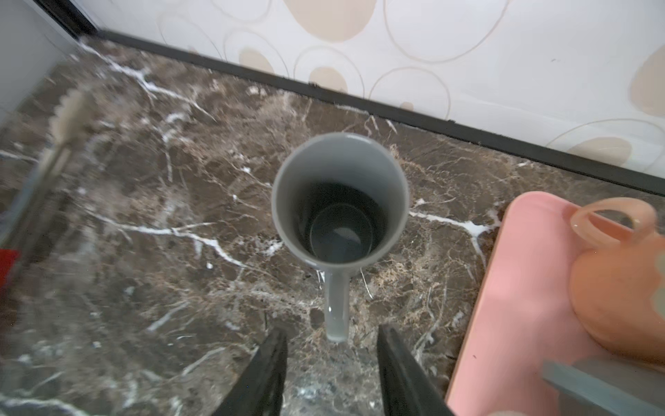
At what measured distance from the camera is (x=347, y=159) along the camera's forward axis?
156 mm

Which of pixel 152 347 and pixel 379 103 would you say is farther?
pixel 379 103

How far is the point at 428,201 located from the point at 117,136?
39.1 cm

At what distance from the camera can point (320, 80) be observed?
0.324 m

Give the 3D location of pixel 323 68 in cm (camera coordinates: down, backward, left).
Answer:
(-17.0, -30.7, 1.1)

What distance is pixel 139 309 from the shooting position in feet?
0.758

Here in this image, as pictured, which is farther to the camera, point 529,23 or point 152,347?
point 152,347

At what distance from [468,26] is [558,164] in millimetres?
183

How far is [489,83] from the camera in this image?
0.821 ft

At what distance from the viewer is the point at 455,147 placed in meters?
0.269

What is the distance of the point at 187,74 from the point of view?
0.324 metres

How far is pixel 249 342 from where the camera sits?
0.217m

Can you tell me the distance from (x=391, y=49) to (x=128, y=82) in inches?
14.07

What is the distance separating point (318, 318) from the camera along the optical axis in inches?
8.68

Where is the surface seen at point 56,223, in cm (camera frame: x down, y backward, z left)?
(1.8, -26.5, 31.5)

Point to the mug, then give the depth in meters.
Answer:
(339, 216), 0.243 meters

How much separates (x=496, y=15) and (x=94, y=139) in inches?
18.30

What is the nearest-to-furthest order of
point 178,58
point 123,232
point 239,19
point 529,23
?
1. point 529,23
2. point 123,232
3. point 239,19
4. point 178,58
